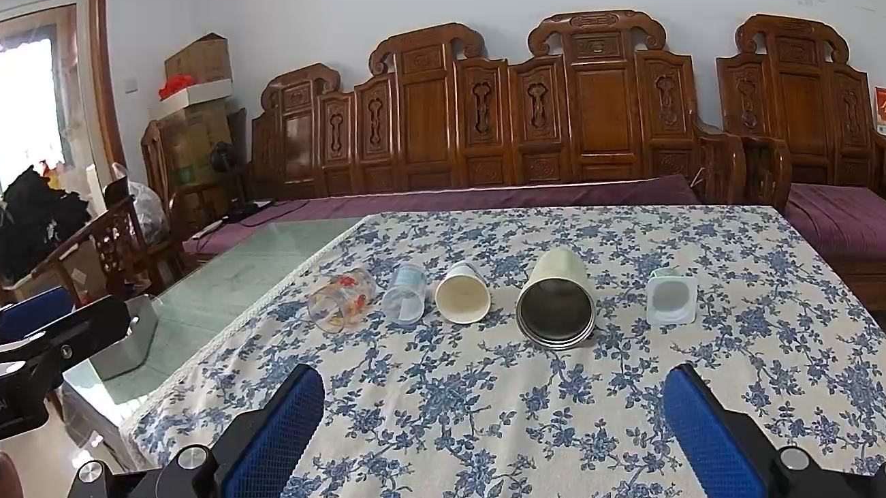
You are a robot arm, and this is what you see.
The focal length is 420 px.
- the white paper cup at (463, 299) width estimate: 0.076 meters
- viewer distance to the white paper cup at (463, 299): 0.554 meters
